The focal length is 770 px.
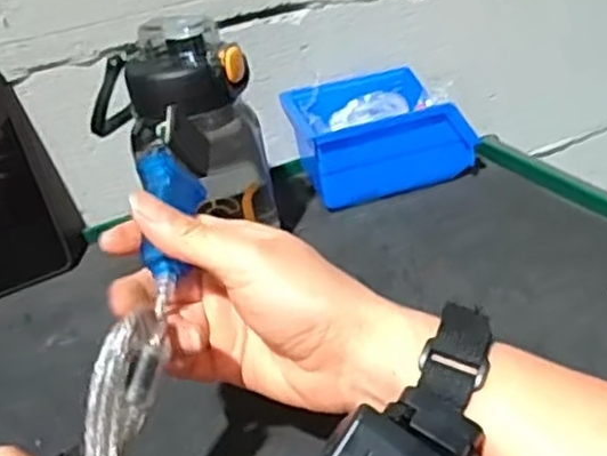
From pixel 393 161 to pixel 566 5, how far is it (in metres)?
0.30

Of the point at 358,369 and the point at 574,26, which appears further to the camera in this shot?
the point at 574,26

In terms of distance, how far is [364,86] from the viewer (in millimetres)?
676

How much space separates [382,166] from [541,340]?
0.21 m

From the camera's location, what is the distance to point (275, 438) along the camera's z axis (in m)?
0.40

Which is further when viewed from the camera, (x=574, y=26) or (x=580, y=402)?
(x=574, y=26)

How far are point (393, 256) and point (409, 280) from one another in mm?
31

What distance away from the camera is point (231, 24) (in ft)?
2.06

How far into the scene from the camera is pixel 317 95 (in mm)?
666

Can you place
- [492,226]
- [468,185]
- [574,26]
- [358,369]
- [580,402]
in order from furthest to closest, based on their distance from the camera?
[574,26] → [468,185] → [492,226] → [358,369] → [580,402]

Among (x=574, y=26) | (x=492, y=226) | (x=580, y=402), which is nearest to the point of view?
(x=580, y=402)

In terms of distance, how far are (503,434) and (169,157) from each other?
0.20m

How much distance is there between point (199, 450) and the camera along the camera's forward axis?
1.339 ft

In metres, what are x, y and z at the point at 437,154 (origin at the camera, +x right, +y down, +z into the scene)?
(0.108, -0.059, 0.613)

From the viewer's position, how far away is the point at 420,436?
0.926 feet

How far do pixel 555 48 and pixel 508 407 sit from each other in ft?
1.86

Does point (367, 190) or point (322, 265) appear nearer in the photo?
point (322, 265)

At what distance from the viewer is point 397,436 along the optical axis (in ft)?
0.92

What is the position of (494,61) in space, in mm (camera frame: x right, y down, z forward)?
(188, -163, 745)

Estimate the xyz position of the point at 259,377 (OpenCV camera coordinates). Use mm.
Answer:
(-20, 69, 357)

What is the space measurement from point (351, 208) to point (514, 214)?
129 millimetres

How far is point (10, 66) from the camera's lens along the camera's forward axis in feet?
1.87

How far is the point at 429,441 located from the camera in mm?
282
